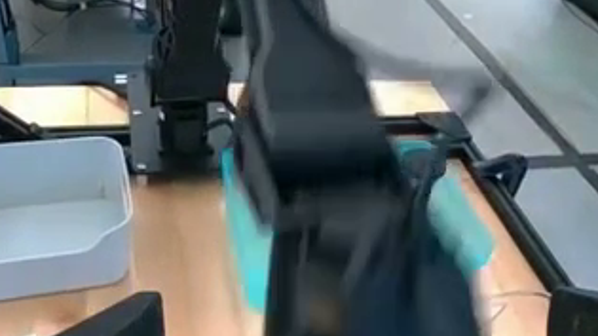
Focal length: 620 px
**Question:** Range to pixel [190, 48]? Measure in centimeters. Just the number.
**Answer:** 61.6

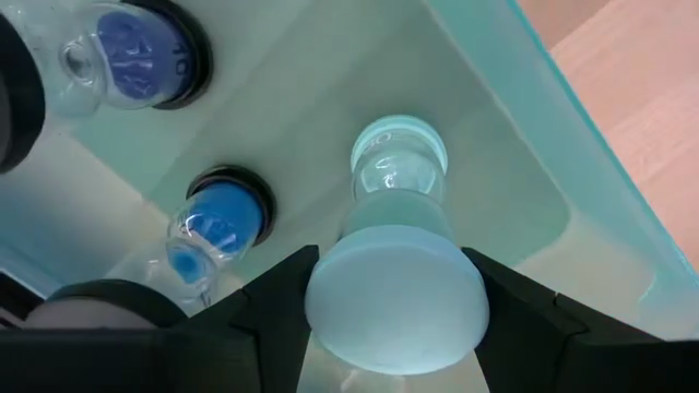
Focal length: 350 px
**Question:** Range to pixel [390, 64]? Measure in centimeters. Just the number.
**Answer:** 15.3

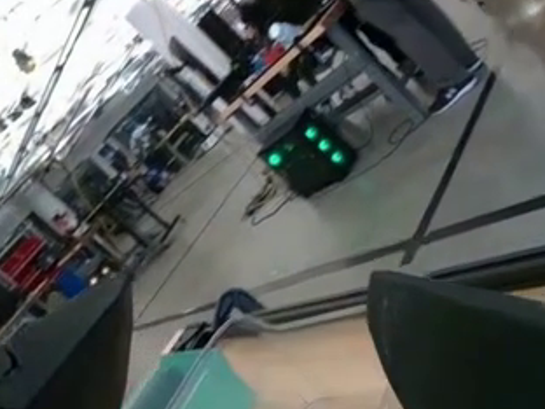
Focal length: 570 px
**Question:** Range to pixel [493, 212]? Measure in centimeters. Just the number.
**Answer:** 220.1

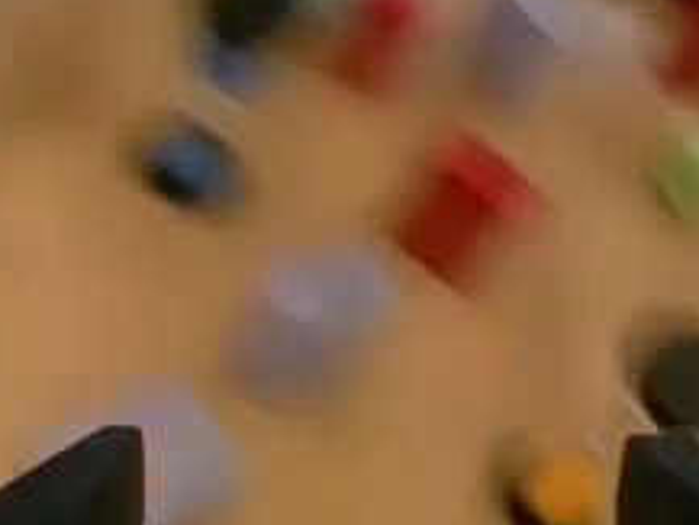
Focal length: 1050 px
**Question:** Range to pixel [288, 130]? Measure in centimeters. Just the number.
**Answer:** 48.5

